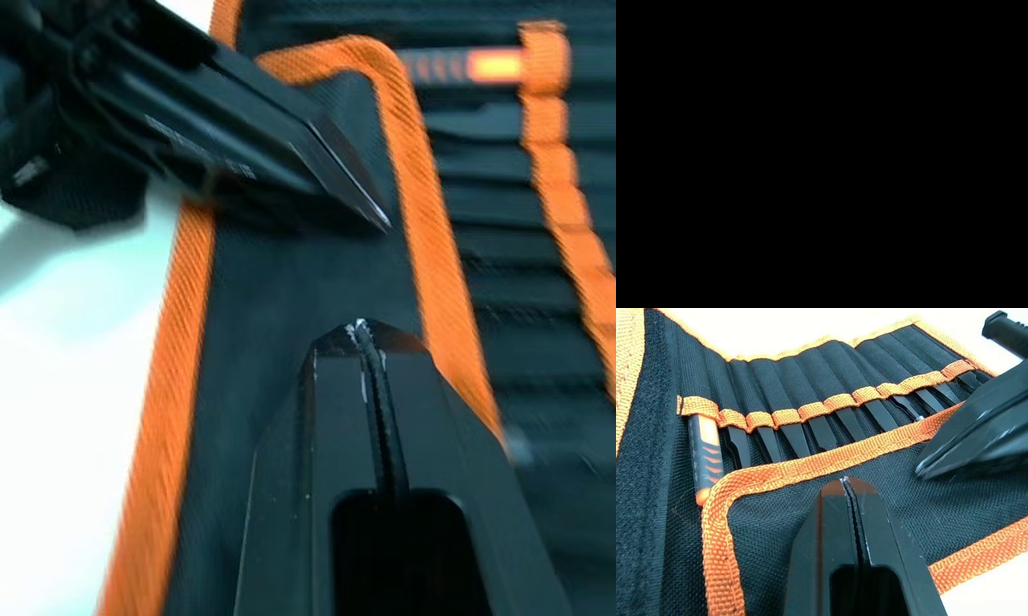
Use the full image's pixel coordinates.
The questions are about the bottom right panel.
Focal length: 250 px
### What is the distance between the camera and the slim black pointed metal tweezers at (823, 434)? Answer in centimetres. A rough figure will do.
Close to 12 centimetres.

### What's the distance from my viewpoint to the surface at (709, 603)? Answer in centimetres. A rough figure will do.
I'd estimate 7 centimetres.

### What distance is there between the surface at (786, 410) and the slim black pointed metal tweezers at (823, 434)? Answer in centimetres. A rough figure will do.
Around 2 centimetres, point to point.

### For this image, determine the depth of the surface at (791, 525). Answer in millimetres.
Depth: 89 millimetres.

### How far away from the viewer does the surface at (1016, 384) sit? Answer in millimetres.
That's 97 millimetres.

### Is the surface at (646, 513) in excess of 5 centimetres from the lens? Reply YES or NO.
YES.

